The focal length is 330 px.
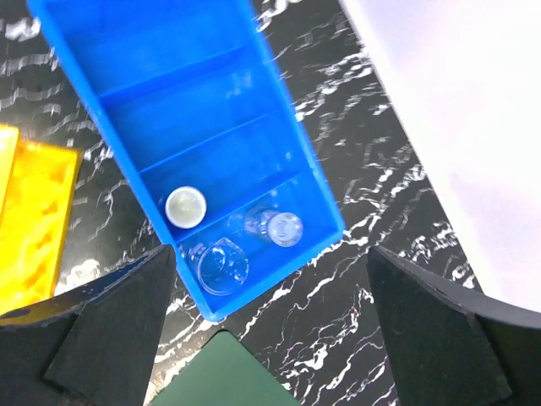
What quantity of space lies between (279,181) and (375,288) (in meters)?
0.303

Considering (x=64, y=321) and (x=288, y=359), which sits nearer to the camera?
(x=64, y=321)

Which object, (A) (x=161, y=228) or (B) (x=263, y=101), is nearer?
(A) (x=161, y=228)

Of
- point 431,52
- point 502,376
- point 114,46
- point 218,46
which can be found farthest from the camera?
point 431,52

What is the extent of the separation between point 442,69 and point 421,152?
149 millimetres

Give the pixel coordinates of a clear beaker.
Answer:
(221,266)

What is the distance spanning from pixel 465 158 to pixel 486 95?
0.114 metres

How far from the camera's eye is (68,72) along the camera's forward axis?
28.8cm

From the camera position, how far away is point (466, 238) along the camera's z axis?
63.1cm

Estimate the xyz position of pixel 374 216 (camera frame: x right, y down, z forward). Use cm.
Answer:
(16.5, 1.6, 54.4)

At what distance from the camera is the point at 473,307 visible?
7.8 cm

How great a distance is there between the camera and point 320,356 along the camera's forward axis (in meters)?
0.503

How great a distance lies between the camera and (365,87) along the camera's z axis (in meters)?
0.534

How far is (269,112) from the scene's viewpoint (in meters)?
0.408

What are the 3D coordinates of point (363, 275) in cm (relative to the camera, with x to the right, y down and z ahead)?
(14.6, 11.1, 53.6)

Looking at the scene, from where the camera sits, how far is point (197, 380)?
0.422 meters

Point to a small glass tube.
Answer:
(279, 227)

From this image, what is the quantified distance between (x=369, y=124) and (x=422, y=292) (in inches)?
19.12

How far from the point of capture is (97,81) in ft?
1.217
